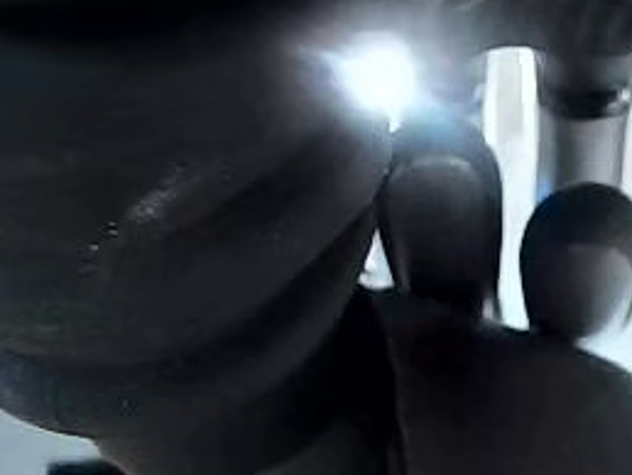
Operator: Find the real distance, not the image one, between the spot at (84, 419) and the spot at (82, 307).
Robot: About 1.8 centimeters
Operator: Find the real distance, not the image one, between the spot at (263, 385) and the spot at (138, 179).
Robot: About 2.9 centimeters
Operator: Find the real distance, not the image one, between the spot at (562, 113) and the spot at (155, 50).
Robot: About 8.5 centimeters
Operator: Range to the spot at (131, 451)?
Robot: About 8.7 centimeters
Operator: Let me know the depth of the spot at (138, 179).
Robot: About 6.3 centimeters
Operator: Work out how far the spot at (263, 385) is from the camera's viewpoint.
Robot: About 8.2 centimeters
